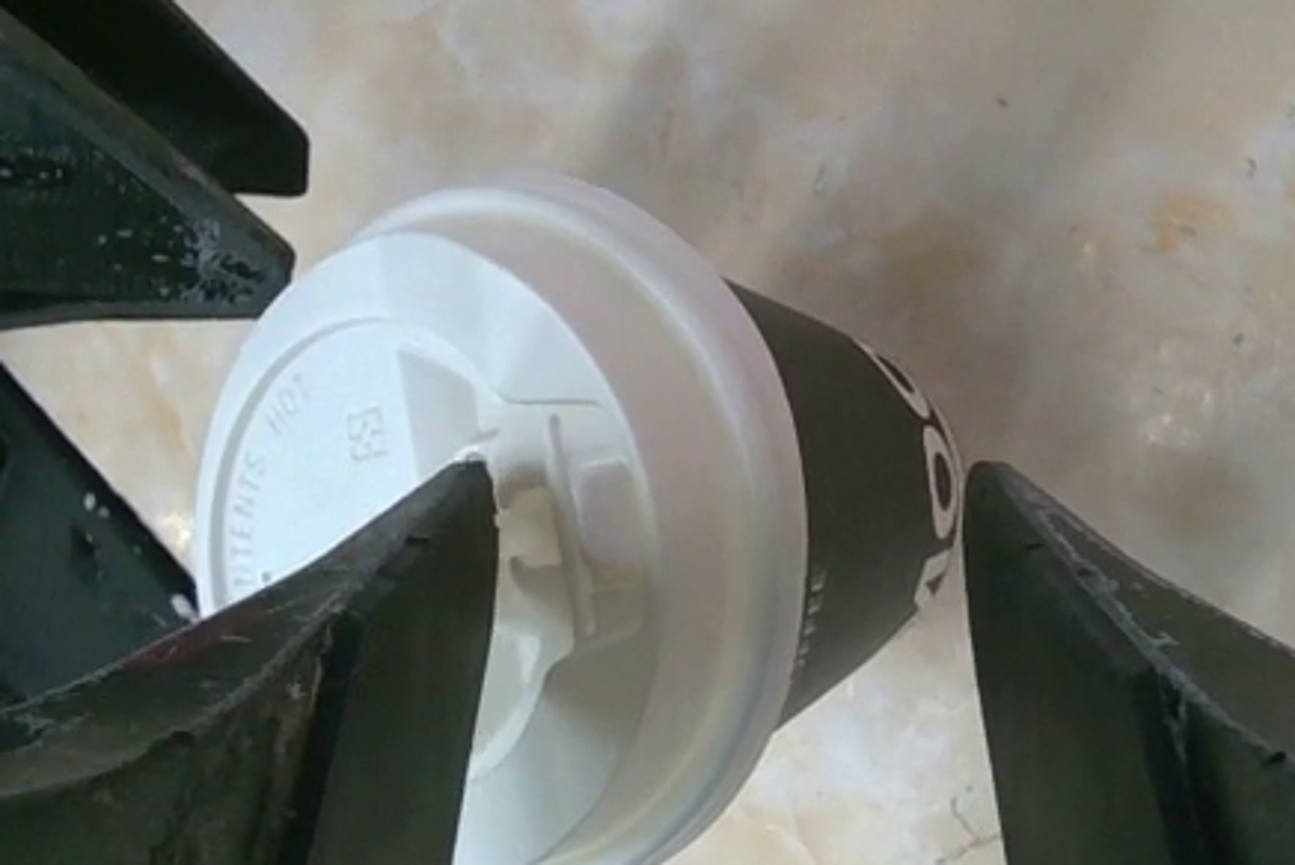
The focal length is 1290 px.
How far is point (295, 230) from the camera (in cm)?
33.0
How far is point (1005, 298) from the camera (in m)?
0.248
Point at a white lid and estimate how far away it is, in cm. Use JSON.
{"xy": [515, 331], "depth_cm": 15.2}
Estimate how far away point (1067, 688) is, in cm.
10.3
